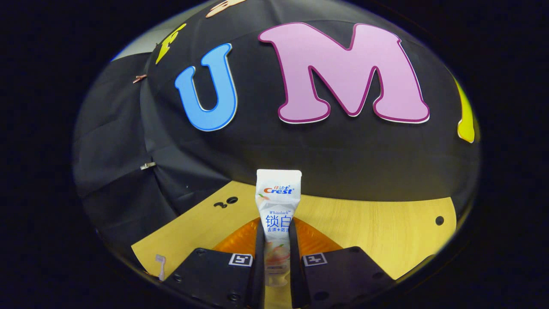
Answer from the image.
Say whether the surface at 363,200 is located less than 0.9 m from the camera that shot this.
yes
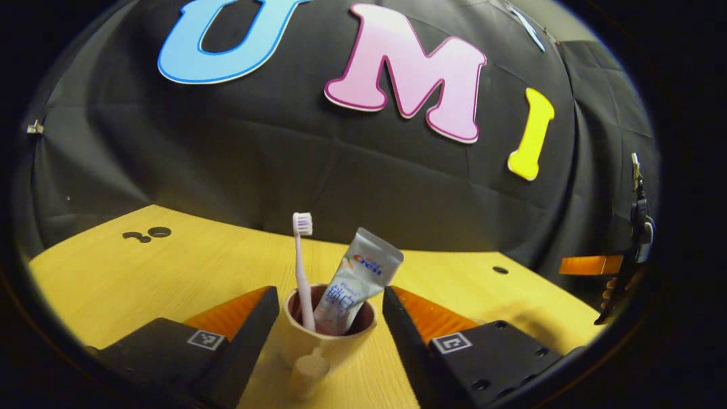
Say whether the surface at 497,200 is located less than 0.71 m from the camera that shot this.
yes
